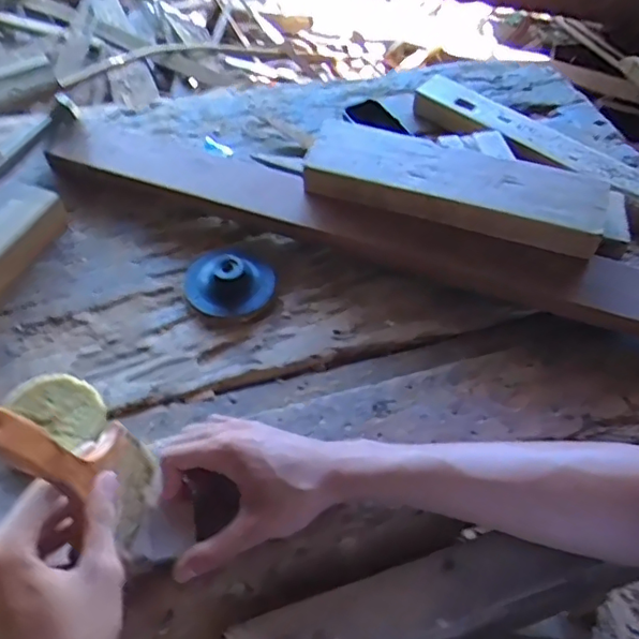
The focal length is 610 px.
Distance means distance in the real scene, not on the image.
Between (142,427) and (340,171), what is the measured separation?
0.992 feet

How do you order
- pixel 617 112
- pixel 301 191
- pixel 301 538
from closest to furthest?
pixel 301 538 < pixel 301 191 < pixel 617 112

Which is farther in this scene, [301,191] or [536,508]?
[301,191]

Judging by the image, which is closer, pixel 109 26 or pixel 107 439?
pixel 107 439

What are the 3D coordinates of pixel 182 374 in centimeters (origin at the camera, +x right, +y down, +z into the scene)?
(-12.1, 4.9, 53.9)

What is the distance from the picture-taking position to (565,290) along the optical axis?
1.799 ft

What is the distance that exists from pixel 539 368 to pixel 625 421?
0.082 metres

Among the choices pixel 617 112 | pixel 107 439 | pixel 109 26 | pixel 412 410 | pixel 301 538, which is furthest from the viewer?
pixel 617 112

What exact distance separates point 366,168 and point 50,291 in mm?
330

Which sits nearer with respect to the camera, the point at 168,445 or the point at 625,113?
the point at 168,445

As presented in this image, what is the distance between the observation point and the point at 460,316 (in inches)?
23.32

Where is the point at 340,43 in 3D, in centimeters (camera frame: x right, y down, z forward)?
(8.3, -109.5, 240.7)

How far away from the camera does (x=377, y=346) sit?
0.573m

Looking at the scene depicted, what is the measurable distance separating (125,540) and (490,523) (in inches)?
10.00

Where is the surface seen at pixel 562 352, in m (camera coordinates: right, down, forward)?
(0.226, 0.030, 0.566)

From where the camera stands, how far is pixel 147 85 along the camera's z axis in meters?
1.522

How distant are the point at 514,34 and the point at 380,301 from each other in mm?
1896

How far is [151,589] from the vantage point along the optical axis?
426 millimetres

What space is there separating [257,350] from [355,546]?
194mm

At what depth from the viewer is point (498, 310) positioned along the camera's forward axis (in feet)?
1.917

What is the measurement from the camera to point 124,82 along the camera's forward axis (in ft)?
4.910

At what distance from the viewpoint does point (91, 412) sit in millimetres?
500

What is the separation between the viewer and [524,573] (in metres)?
0.445
